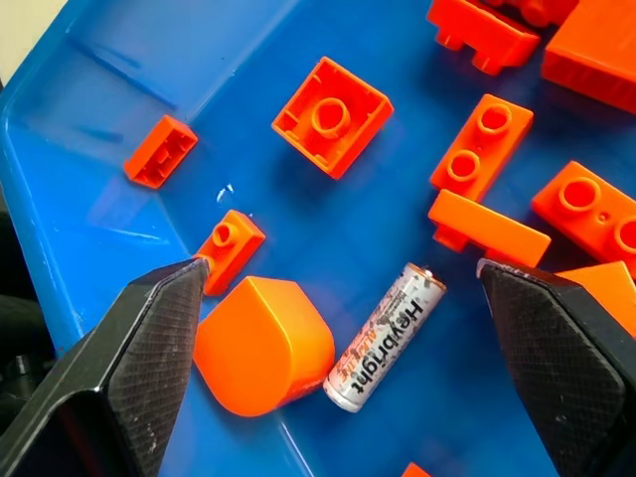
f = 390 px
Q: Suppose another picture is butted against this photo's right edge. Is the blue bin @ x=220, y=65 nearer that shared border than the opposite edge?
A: No.
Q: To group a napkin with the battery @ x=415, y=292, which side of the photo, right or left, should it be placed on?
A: Right.
